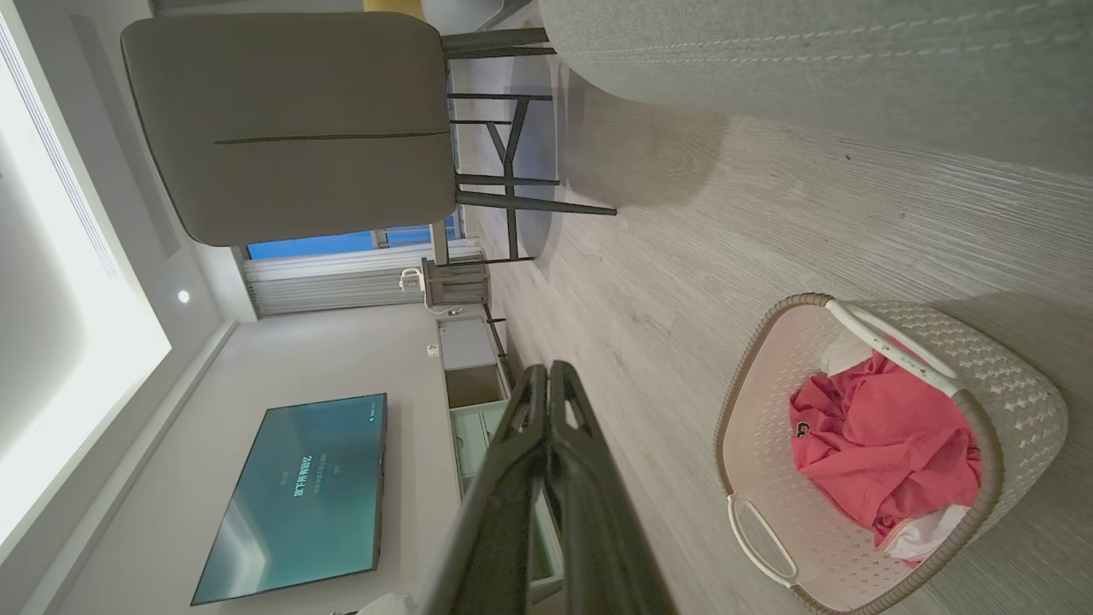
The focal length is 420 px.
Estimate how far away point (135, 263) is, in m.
2.577
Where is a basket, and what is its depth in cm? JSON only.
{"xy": [806, 545], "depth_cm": 44.8}
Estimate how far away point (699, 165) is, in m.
0.728
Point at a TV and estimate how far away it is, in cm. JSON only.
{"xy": [297, 535], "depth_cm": 174.9}
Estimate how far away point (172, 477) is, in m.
2.131
